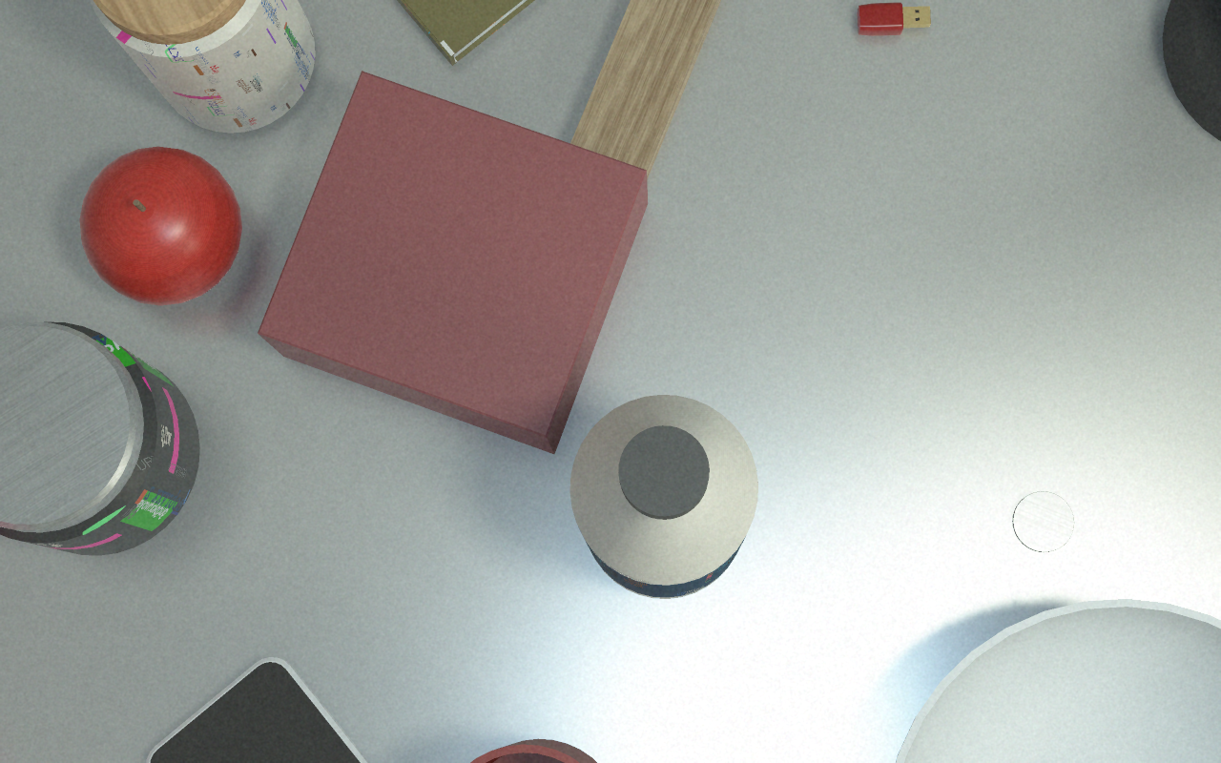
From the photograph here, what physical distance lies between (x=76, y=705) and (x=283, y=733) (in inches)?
3.52

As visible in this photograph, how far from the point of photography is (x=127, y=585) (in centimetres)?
83.9

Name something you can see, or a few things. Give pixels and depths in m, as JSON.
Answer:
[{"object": "bottle", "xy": [664, 494], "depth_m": 0.656}, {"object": "jar", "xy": [89, 442], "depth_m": 0.750}]

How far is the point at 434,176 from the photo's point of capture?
0.804m

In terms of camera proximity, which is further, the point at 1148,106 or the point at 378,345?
the point at 1148,106

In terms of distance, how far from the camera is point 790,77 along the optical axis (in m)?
0.866

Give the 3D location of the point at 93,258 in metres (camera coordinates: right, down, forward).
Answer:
(-0.211, -0.050, 0.816)

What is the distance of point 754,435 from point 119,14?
1.006ft

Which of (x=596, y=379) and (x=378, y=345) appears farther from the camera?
(x=596, y=379)

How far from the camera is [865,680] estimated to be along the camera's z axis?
0.825 m

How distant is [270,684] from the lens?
0.823 metres

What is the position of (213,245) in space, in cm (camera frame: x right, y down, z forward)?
(-16.1, -5.5, 81.3)

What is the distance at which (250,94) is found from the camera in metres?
0.821

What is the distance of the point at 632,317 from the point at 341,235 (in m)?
0.131

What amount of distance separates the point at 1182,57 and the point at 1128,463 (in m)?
0.171

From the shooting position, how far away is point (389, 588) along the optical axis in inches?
32.92

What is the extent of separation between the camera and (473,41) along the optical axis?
870mm
